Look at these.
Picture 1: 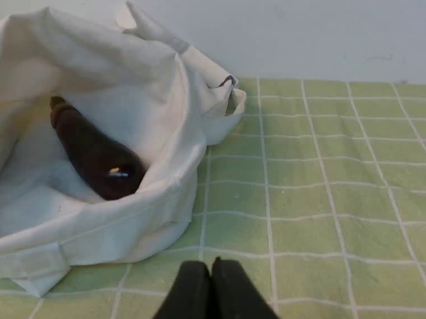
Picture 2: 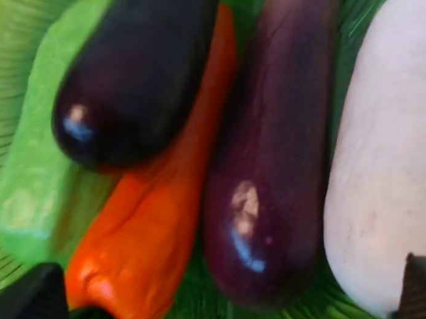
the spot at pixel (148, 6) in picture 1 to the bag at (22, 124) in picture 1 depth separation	0.122 m
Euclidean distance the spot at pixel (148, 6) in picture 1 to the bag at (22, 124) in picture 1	0.200 m
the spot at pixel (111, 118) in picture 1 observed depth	0.414 m
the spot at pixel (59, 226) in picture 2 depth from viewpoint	0.172 m
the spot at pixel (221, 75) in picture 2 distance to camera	0.195 m
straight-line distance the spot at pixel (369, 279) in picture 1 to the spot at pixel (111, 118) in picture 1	0.229 m
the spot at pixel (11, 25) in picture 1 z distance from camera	0.312 m
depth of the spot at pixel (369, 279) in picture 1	0.340 m
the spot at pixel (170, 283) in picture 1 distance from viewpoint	0.325 m
